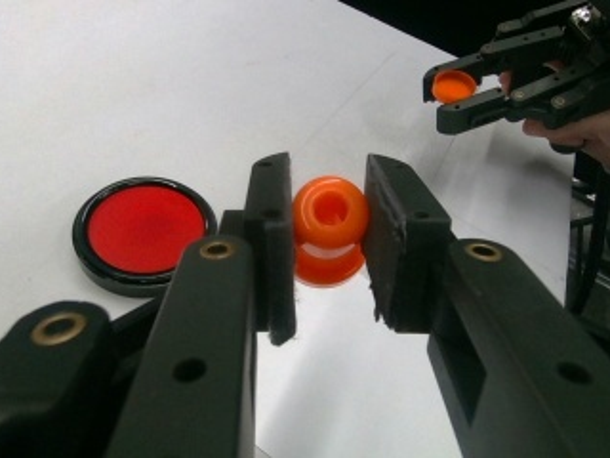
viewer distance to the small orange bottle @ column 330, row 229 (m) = 0.102
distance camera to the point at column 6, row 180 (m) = 0.216
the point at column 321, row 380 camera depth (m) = 0.192
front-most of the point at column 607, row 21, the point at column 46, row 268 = point at column 46, row 268
